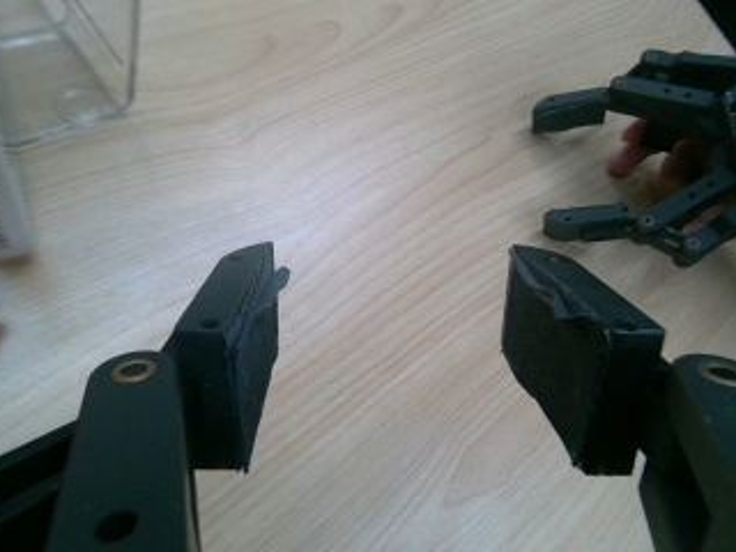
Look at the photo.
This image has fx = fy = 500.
**Question:** Which lies at the greater depth: the surface at (x=721, y=134) or the surface at (x=537, y=339)? Format: JSON
**Answer:** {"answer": "surface at (x=721, y=134)"}

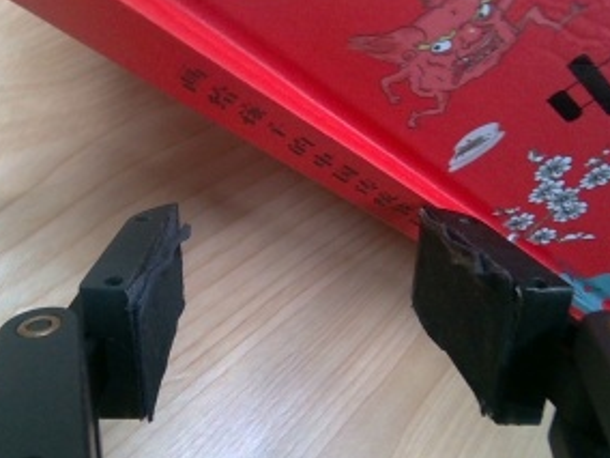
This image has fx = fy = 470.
**Question:** Which lies at the greater depth: the surface at (x=112, y=48) or the surface at (x=114, y=175)? Format: JSON
**Answer:** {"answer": "surface at (x=114, y=175)"}

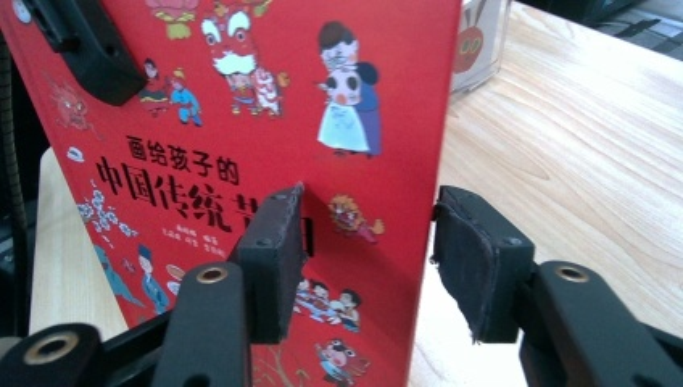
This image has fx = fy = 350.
**Question:** Which lies at the greater depth: the surface at (x=300, y=133) or the surface at (x=474, y=181)? Format: JSON
**Answer:** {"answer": "surface at (x=474, y=181)"}

